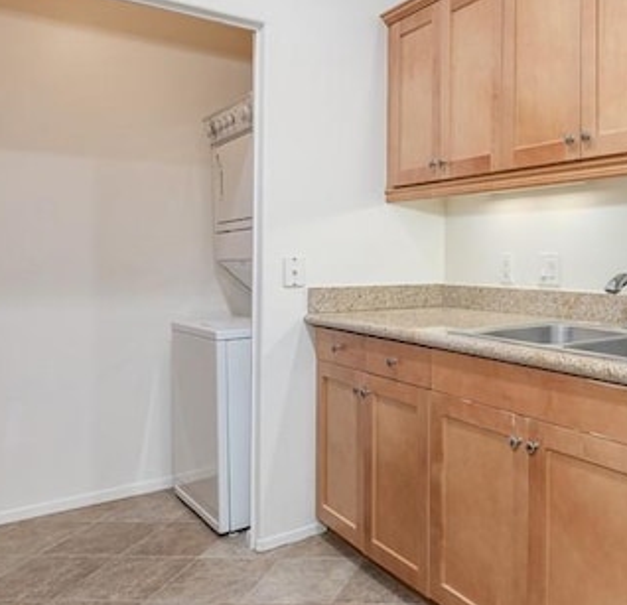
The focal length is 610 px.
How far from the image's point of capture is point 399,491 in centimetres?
215

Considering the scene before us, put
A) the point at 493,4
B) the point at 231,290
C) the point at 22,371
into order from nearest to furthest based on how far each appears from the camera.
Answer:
the point at 493,4 → the point at 22,371 → the point at 231,290

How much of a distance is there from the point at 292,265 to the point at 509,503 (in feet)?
3.96

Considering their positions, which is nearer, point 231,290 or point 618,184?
point 618,184

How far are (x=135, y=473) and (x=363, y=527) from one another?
1333 millimetres

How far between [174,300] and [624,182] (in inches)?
82.6

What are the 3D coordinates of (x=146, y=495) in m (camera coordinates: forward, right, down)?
(3.08, -0.86, 0.98)

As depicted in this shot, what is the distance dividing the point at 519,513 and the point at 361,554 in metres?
0.93

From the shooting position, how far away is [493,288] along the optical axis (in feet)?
8.96

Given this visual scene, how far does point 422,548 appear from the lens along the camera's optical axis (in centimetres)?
205

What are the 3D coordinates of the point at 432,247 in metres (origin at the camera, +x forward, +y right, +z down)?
(2.97, 0.56, -0.27)

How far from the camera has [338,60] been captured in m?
2.59

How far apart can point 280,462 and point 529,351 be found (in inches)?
48.6

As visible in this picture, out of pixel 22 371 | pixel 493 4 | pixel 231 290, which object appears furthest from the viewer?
pixel 231 290

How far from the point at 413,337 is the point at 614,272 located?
2.68 feet

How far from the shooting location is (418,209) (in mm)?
2904

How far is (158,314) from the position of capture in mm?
3126

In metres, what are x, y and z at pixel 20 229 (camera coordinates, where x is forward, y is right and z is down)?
(2.69, -1.37, -0.34)

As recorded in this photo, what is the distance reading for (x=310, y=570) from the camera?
2375 millimetres

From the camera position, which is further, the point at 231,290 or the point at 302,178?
the point at 231,290

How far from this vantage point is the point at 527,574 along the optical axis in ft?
5.60

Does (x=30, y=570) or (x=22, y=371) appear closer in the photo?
(x=30, y=570)

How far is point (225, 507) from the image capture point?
2.63 m
